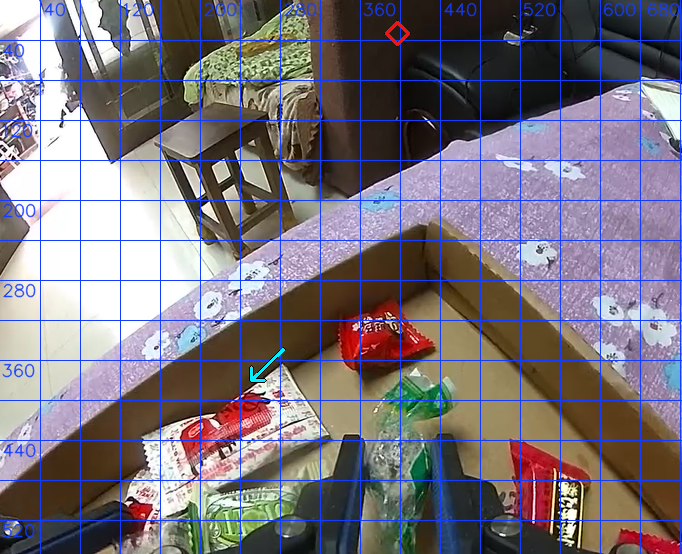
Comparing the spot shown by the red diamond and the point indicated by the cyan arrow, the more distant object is the spot shown by the red diamond.
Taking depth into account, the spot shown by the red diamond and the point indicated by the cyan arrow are 115.9 cm apart.
